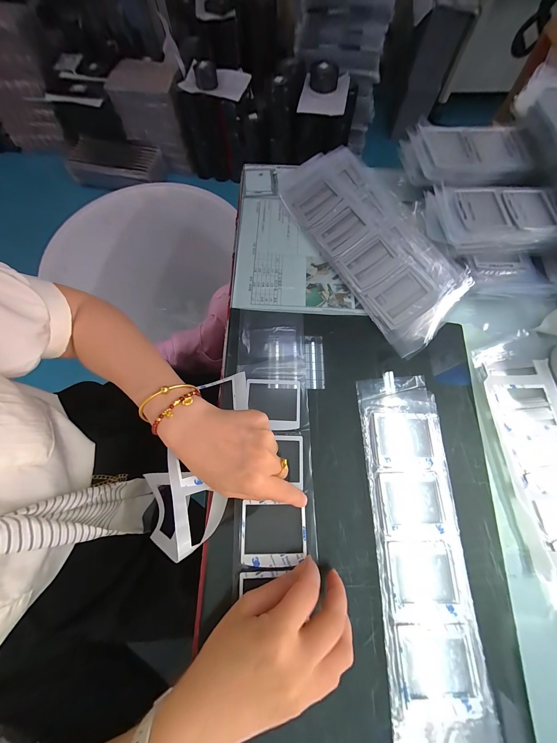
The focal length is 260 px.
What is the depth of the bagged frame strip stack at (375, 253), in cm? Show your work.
Opposite edges: (287, 170), (433, 337)
Physical span: about 32.8 cm
Span in the image = sqrt((433 - 287)^2 + (337 - 170)^2) = 222 px
Depth = focal length * physical span / span in the image = 260 * 32.8 / 222 = 38.4 cm
